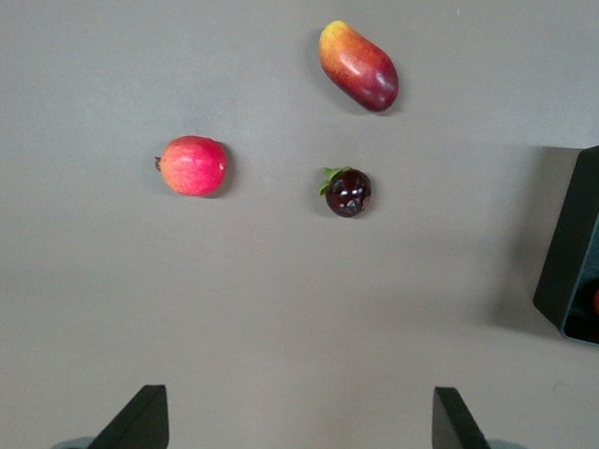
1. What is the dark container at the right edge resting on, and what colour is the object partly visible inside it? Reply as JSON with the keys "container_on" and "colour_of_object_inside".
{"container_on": "grey surface", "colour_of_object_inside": "red"}
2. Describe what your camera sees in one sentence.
A mango-like fruit, a pomegranate-like fruit and a dark, shiny purple item with a green top lie on a plain grey surface, with part of a dark container at the right edge and two dark gripper fingers at the bottom.
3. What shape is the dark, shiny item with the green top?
Roughly round
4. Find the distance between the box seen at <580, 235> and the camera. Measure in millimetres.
507 millimeters
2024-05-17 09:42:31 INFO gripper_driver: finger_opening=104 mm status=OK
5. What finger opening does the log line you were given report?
104 mm
